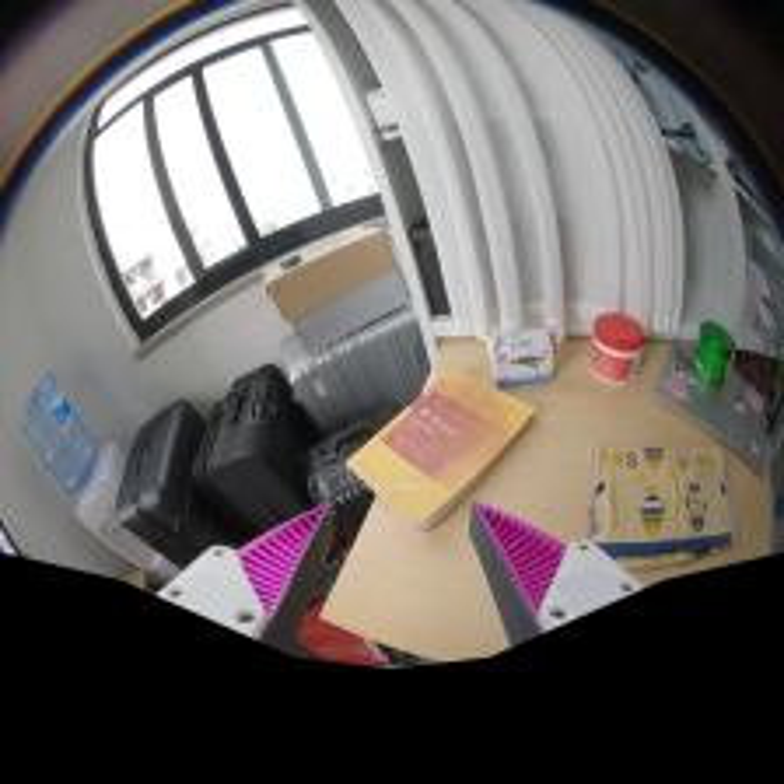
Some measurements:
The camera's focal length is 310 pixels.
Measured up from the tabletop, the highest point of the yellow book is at 0.030 metres.
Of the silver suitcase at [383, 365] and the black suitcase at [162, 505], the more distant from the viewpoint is the silver suitcase.
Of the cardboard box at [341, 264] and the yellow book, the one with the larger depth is the cardboard box.
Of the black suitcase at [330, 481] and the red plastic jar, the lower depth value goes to the red plastic jar.
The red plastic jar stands 0.089 metres high.
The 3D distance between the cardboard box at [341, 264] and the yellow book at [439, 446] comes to 0.530 metres.
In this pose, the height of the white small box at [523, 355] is 0.081 metres.
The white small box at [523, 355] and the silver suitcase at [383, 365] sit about 0.482 metres from each other.
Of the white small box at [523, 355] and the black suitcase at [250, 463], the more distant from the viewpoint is the black suitcase.
